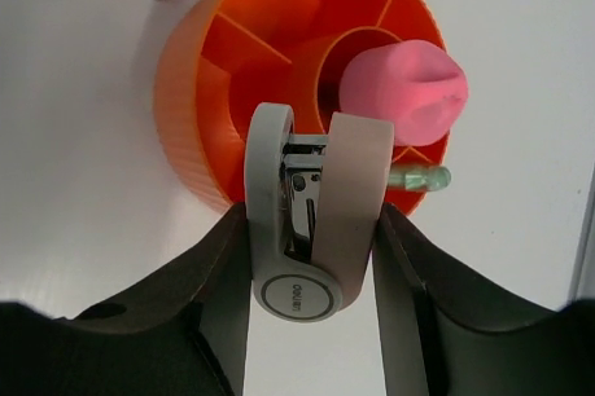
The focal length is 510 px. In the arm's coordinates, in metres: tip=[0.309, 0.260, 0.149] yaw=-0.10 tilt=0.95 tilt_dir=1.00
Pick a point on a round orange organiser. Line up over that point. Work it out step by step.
Round orange organiser: at (193, 121)
Going straight down, the gripper lands at: (219, 192)
Error right in the image ≈ -0.008 m
Error up in the image ≈ 0.029 m
Image right, in the arm's axes = (cos(yaw), sin(yaw)) = (cos(-0.10), sin(-0.10)) = (0.995, -0.100)
Image up, in the arm's axes = (-sin(yaw), cos(yaw)) = (0.100, 0.995)
Move = error right * image right + error up * image up = -0.008 * (0.995, -0.100) + 0.029 * (0.100, 0.995) = (-0.005, 0.030) m
New position = tip + move = (0.309, 0.260) + (-0.005, 0.030) = (0.304, 0.290) m
Length of the move = sqrt((-0.005)^2 + 0.030^2) = 0.030 m
Already lined up (within 0.02 m)? 0.030 >= 0.02, so no
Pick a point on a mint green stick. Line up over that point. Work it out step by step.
Mint green stick: at (420, 177)
Going straight down, the gripper lands at: (219, 192)
Error right in the image ≈ 0.109 m
Error up in the image ≈ -0.001 m
Image right, in the arm's axes = (cos(yaw), sin(yaw)) = (cos(-0.10), sin(-0.10)) = (0.995, -0.100)
Image up, in the arm's axes = (-sin(yaw), cos(yaw)) = (0.100, 0.995)
Move = error right * image right + error up * image up = 0.109 * (0.995, -0.100) + (-0.001) * (0.100, 0.995) = (0.108, -0.012) m
New position = tip + move = (0.309, 0.260) + (0.108, -0.012) = (0.417, 0.248) m
Length of the move = sqrt(0.108^2 + (-0.012)^2) = 0.109 m
Already lined up (within 0.02 m)? 0.109 >= 0.02, so no
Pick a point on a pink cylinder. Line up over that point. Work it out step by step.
Pink cylinder: at (402, 93)
Going straight down, the gripper lands at: (219, 192)
Error right in the image ≈ 0.050 m
Error up in the image ≈ 0.038 m
Image right, in the arm's axes = (cos(yaw), sin(yaw)) = (cos(-0.10), sin(-0.10)) = (0.995, -0.100)
Image up, in the arm's axes = (-sin(yaw), cos(yaw)) = (0.100, 0.995)
Move = error right * image right + error up * image up = 0.050 * (0.995, -0.100) + 0.038 * (0.100, 0.995) = (0.054, 0.033) m
New position = tip + move = (0.309, 0.260) + (0.054, 0.033) = (0.363, 0.293) m
Length of the move = sqrt(0.054^2 + 0.033^2) = 0.063 m
Already lined up (within 0.02 m)? 0.063 >= 0.02, so no
